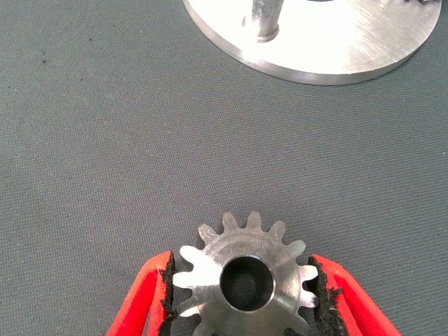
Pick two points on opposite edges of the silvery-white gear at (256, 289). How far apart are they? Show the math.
Real size ~ 3.7 cm
Endpoints: (180, 287), (306, 291)
Size in pixels = sqrt((306 - 180)**2 + (291 - 287)**2) = 126 px
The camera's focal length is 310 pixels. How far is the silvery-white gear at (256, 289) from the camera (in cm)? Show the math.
Distance = focal length * real size / size in pixels = 310 * 3.7 / 126 = 9.1 cm
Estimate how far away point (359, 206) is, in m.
0.121
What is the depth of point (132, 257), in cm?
10.9
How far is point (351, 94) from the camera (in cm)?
13.9
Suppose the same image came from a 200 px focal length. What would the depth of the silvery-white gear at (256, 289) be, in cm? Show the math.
Distance = focal length * real size / size in pixels = 200 * 3.7 / 126 = 5.9 cm
